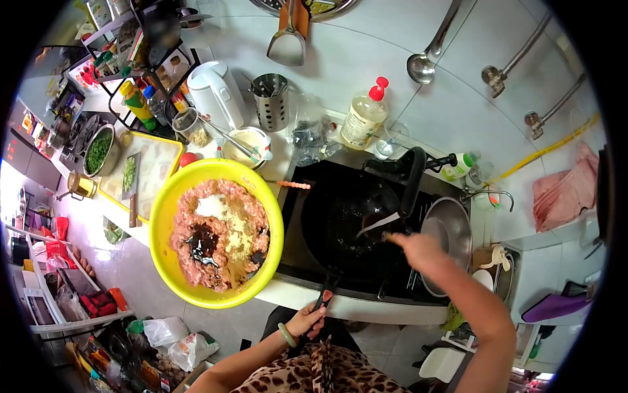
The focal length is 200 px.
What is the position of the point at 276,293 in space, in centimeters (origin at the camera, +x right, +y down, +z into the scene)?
(-7.8, 26.5, 49.2)

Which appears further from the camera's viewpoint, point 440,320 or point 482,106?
point 440,320

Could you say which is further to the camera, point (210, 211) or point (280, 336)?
point (210, 211)

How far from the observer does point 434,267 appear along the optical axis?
31.4 cm

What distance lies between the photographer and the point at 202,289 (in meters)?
0.396

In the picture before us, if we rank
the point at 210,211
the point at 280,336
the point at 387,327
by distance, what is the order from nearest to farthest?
the point at 280,336 → the point at 210,211 → the point at 387,327

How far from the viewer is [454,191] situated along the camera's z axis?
0.623 m

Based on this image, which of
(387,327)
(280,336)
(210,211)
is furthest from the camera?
(387,327)

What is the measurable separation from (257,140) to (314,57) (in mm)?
284

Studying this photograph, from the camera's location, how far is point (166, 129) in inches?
23.43

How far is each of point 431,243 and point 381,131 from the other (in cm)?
38.3

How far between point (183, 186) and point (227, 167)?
14.3 centimetres

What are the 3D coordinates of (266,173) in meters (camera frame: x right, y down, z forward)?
(-0.125, -0.070, 0.632)

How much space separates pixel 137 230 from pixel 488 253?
1.241 m

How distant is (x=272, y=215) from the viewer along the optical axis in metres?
0.430

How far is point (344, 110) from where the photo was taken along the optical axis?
59.7cm

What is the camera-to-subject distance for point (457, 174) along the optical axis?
0.567 m

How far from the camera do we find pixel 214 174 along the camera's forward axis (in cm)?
49.2

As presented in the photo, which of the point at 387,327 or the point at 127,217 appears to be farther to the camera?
the point at 387,327

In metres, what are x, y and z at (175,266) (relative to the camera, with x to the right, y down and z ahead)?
(-0.335, 0.184, 0.416)

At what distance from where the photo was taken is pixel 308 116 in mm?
596

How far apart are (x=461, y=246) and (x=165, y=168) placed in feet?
3.494

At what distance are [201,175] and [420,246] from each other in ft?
1.806
